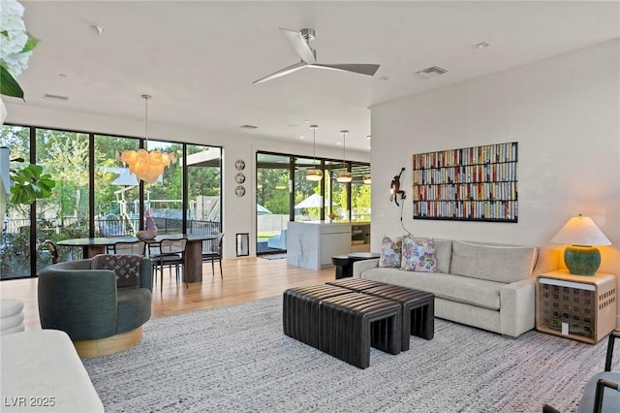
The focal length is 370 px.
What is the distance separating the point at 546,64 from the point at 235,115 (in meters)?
4.88

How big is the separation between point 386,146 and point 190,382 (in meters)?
4.46

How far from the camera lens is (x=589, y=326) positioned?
3.45 m

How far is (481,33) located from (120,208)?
6750 mm

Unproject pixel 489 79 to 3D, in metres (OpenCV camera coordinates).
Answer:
(2.25, -1.59, 4.66)

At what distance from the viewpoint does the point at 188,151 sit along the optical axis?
820 centimetres

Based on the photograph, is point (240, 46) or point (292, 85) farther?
point (292, 85)

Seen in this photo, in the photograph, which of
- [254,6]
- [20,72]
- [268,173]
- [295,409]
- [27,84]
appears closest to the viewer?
[20,72]

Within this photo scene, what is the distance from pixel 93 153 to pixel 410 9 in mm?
6276

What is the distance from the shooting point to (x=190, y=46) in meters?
3.84

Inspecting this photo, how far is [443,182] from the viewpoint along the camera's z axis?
16.9 feet

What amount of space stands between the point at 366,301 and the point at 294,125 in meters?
5.32

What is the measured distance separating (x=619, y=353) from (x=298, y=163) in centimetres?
788

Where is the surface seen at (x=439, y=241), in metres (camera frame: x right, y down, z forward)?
(1.65, 0.45, 4.76)

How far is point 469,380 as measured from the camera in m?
2.70

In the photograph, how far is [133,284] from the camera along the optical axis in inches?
149

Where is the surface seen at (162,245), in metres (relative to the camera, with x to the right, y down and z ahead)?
(-2.17, 0.58, 5.46)

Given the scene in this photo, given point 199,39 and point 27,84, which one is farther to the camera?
point 27,84

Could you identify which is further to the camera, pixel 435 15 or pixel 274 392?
pixel 435 15

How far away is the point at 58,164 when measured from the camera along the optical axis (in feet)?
21.8

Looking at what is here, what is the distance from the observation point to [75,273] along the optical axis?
9.82ft

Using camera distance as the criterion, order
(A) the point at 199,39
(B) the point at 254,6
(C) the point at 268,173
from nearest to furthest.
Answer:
1. (B) the point at 254,6
2. (A) the point at 199,39
3. (C) the point at 268,173

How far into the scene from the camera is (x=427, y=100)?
537 cm
